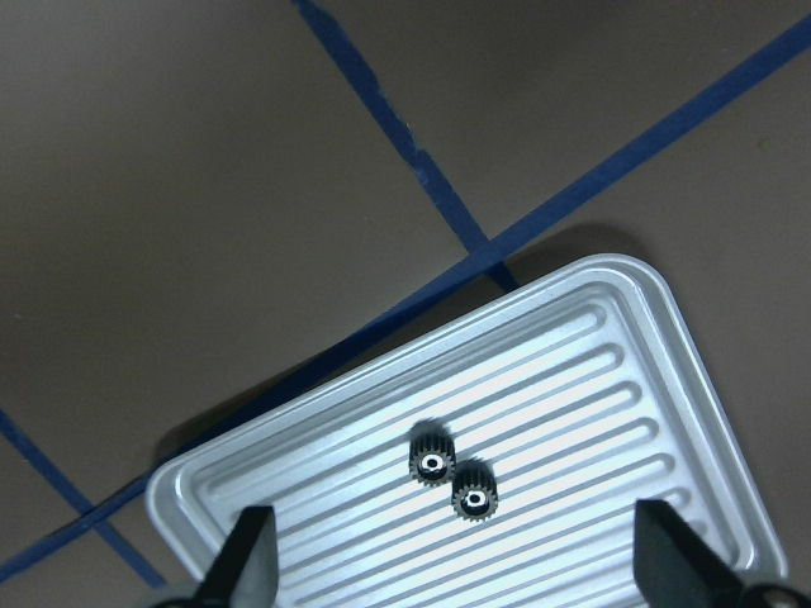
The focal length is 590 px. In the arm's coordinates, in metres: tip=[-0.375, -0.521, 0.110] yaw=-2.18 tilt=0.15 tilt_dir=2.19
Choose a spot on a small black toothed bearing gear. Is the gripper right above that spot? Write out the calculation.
Small black toothed bearing gear: at (474, 499)
Going straight down, the gripper lands at: (446, 369)
Gap right in the image ≈ 0.012 m
Gap up in the image ≈ -0.062 m
Image right, in the arm's axes = (cos(yaw), sin(yaw)) = (cos(-2.18), sin(-2.18)) = (-0.572, -0.820)
Image up, in the arm's axes = (-sin(yaw), cos(yaw)) = (0.820, -0.572)
Move = gap right * image right + gap up * image up = 0.012 * (-0.572, -0.820) + (-0.062) * (0.820, -0.572) = (-0.058, 0.026) m
Target = tip + move = (-0.375, -0.521) + (-0.058, 0.026) = (-0.433, -0.495) m
Distance to move = sqrt((-0.058)^2 + 0.026^2) = 0.064 m
Lined up (within 0.02 m)? 0.064 >= 0.02, so no
